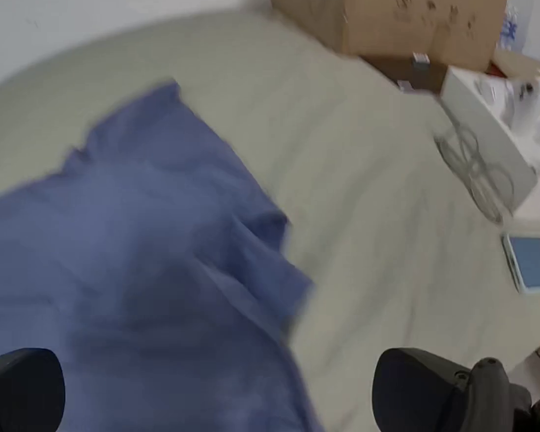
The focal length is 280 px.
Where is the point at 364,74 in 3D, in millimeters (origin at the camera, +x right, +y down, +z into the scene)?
(192, -268, 485)

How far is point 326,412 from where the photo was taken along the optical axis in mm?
175

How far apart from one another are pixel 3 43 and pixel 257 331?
136.2 centimetres

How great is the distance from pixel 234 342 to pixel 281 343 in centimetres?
3.7

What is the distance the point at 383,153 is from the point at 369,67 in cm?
28.3

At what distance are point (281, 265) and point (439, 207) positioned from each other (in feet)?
0.671

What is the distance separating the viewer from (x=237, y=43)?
22.44 inches

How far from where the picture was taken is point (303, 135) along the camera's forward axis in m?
0.356

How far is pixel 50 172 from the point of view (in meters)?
0.313

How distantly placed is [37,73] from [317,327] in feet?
3.499

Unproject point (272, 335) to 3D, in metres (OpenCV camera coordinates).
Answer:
(0.004, 0.094, 0.207)

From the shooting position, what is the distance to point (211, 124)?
368 millimetres

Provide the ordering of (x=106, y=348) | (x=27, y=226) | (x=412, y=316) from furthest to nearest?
(x=27, y=226) > (x=412, y=316) > (x=106, y=348)

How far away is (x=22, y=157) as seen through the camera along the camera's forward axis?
0.339m

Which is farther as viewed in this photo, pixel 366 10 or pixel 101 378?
pixel 366 10

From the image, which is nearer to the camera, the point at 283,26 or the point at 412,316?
the point at 412,316

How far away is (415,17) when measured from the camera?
1.593 ft

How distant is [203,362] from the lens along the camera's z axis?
18.8cm

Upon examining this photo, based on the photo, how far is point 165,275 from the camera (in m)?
0.230

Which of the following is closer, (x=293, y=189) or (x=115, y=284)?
(x=115, y=284)

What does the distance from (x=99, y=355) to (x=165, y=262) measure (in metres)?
0.103

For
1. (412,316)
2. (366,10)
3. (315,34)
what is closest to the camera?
(412,316)

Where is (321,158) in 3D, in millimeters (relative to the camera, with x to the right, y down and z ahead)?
(63, -69, 331)
